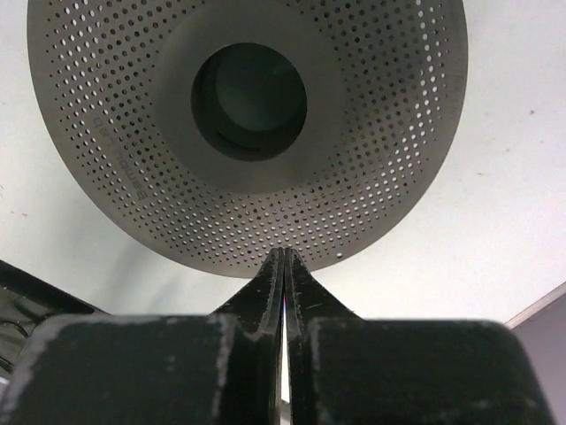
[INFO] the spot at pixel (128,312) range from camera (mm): 313
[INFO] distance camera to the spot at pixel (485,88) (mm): 218
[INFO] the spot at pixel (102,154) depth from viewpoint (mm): 175
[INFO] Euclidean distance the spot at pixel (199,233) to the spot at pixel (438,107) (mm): 140
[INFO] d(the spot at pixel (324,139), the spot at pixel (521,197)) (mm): 178
